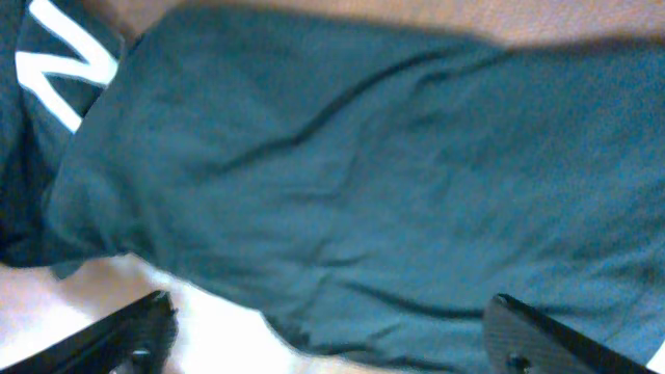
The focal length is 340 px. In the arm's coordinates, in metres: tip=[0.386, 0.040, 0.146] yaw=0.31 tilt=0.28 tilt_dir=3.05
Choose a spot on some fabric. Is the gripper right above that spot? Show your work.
Fabric: at (370, 175)
Spot straight below the gripper: (387, 168)
Offset right in the image ≈ -0.012 m
Offset up in the image ≈ -0.006 m
Image right, in the arm's axes = (cos(yaw), sin(yaw)) = (cos(0.31), sin(0.31)) = (0.952, 0.305)
Image up, in the arm's axes = (-sin(yaw), cos(yaw)) = (-0.305, 0.952)
Move = offset right * image right + offset up * image up = -0.012 * (0.952, 0.305) + (-0.006) * (-0.305, 0.952) = (-0.010, -0.009) m
New position = tip + move = (0.386, 0.040) + (-0.010, -0.009) = (0.376, 0.031) m
Distance to move = sqrt((-0.010)^2 + (-0.009)^2) = 0.013 m
Lined up (within 0.02 m)? 0.013 < 0.02, so yes
